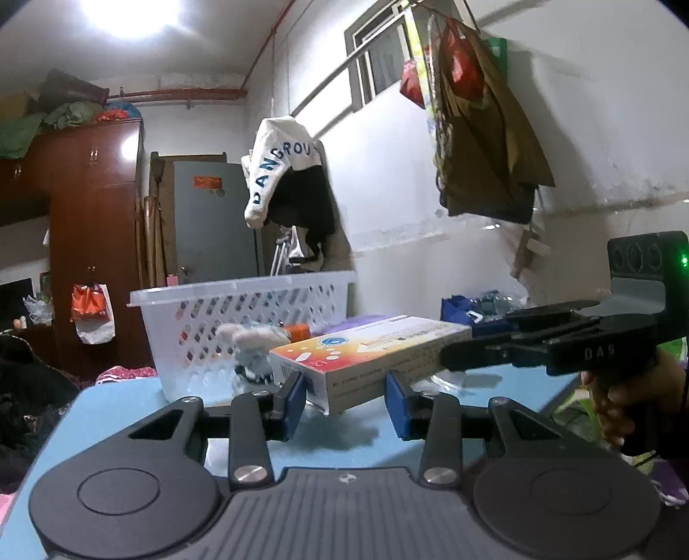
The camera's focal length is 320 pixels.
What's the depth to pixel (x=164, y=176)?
97.7 inches from the camera.
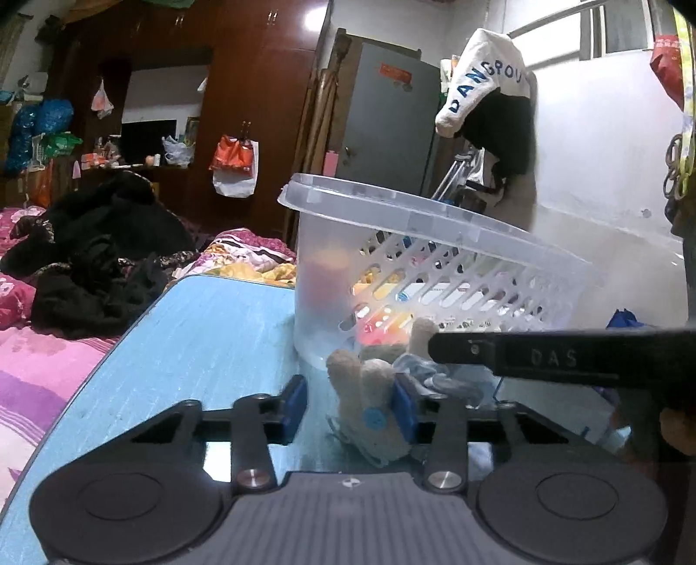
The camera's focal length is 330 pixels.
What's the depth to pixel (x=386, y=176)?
99.8 inches from the camera.
